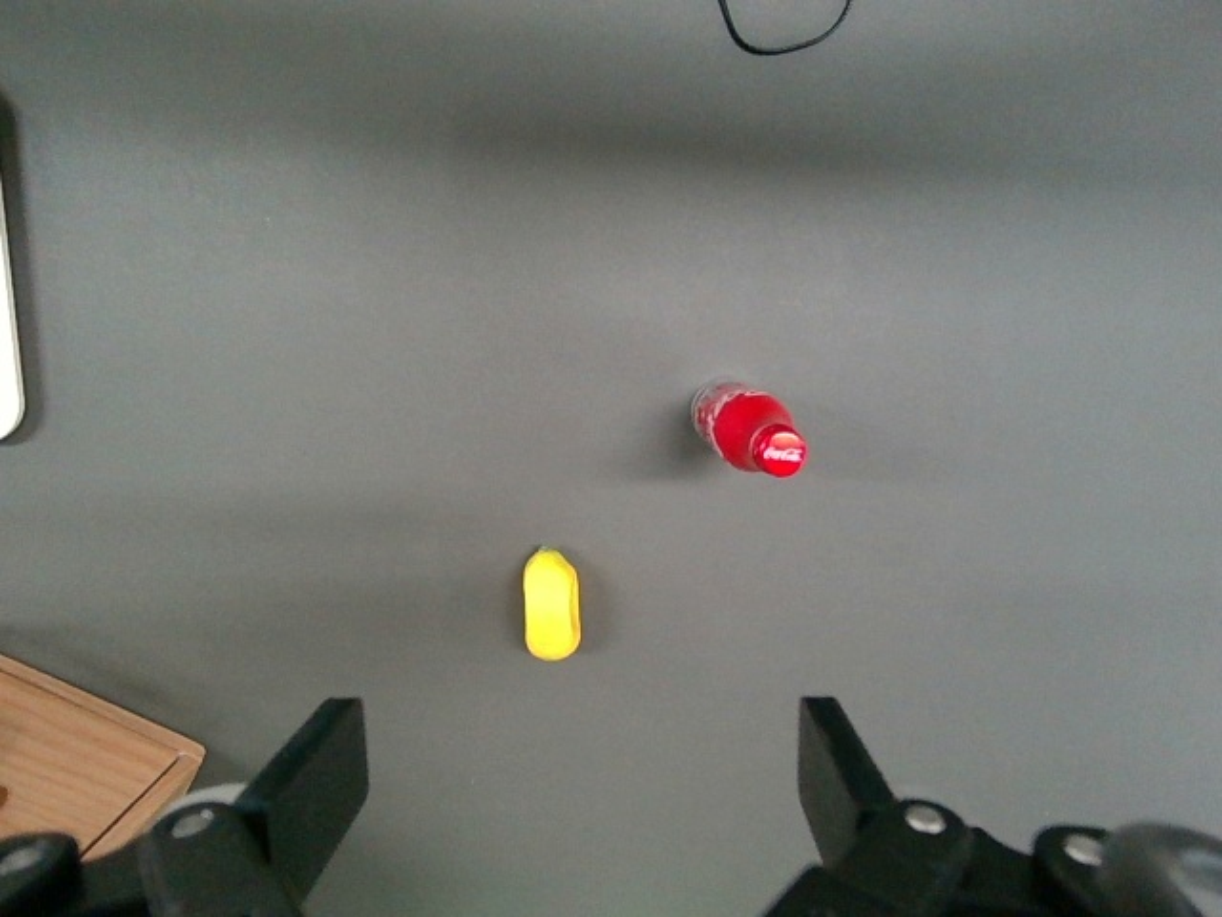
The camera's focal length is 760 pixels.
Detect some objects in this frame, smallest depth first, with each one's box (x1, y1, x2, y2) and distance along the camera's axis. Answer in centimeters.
- red soda bottle: [691, 380, 808, 478], 45.9 cm
- yellow plastic object: [523, 548, 580, 661], 57.1 cm

